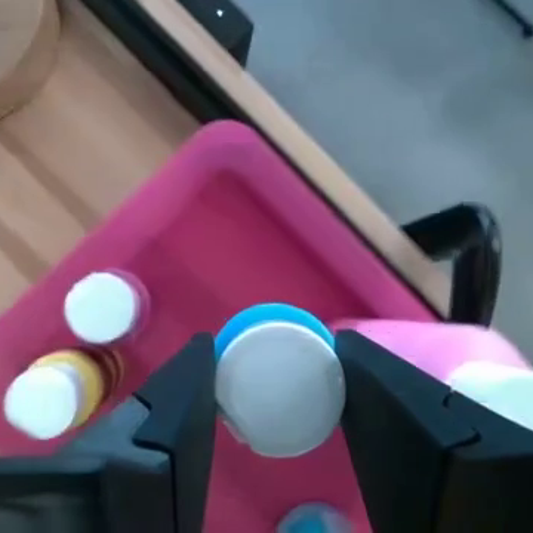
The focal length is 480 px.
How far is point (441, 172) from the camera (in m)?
1.23
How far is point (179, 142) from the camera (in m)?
0.30
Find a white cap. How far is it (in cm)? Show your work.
Position in the image: (280, 376)
Endpoints: (279, 322), (279, 456)
Apparent span = 456 − 322 = 134 px
Real span ≈ 2.7 cm
Distance from the camera = focal length × real span ÷ apparent span = 480 × 2.7 ÷ 134 = 9.7 cm
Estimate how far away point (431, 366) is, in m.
0.16
